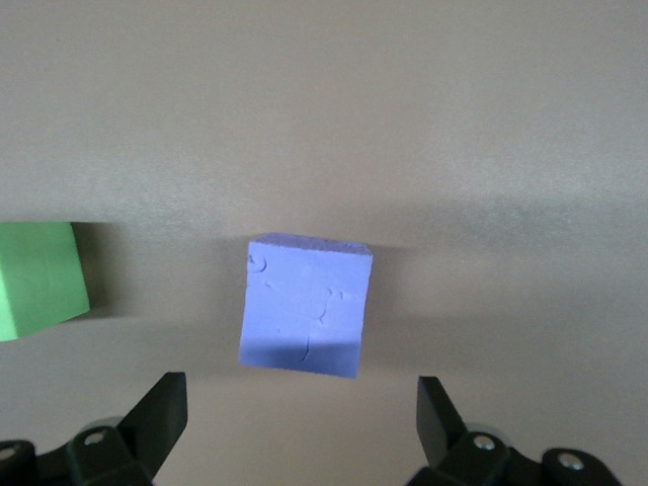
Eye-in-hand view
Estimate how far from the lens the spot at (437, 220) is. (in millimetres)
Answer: roughly 246 mm
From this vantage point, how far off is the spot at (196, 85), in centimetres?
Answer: roughly 23.9 cm
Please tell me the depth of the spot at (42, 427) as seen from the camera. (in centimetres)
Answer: roughly 26.0 cm
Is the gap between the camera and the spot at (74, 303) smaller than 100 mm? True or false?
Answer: false
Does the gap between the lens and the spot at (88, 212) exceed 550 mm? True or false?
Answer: false
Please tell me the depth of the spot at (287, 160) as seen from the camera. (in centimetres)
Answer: roughly 24.3 cm
